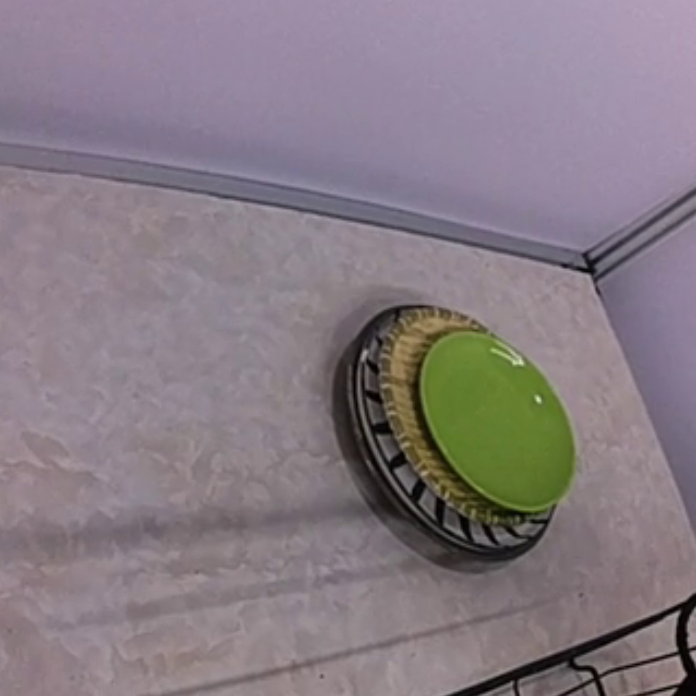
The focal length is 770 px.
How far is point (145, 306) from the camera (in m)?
0.47
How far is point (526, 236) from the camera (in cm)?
87.2
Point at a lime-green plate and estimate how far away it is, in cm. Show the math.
Pixel: (496, 415)
Edges: (444, 336), (549, 505)
Size in pixels = sqrt((549 - 444)^2 + (505 - 336)^2) = 199 px
Actual size ≈ 14.9 cm
Depth = focal length * actual size / size in pixels = 770 * 14.9 / 199 = 57.7 cm
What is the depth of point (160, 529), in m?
0.41
